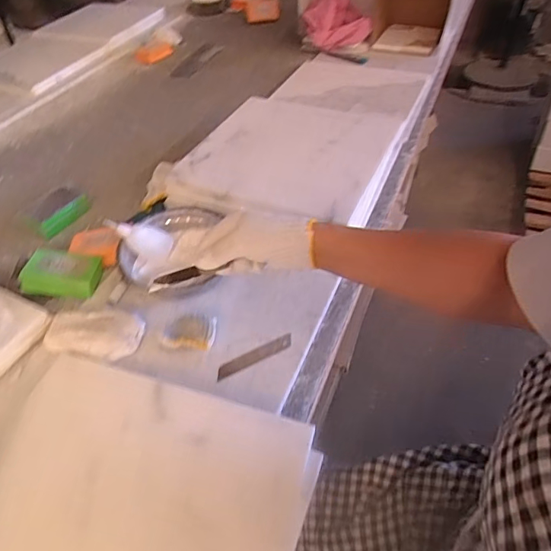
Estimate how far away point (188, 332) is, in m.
0.55
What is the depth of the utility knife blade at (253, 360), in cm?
54.7
